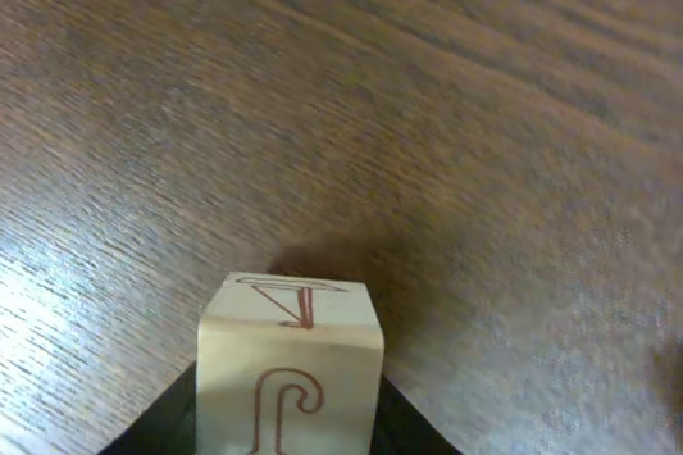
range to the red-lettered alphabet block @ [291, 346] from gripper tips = 0.034 m.
